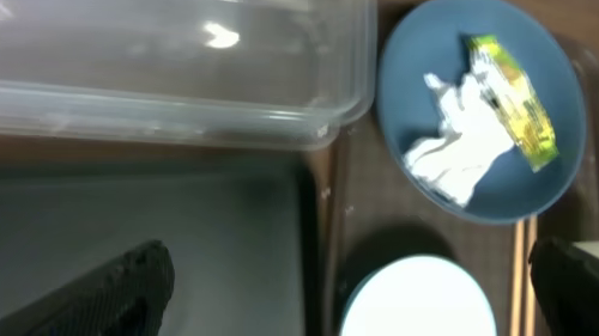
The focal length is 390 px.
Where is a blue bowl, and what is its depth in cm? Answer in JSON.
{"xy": [515, 191], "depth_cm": 34.4}
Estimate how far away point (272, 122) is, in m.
0.27
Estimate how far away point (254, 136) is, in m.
0.32
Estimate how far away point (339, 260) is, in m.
0.32
